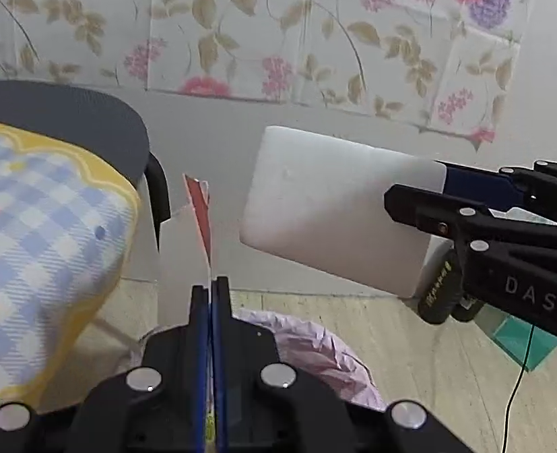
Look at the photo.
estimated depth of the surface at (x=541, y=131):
0.689m
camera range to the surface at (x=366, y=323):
0.861m
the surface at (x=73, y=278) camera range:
0.242m
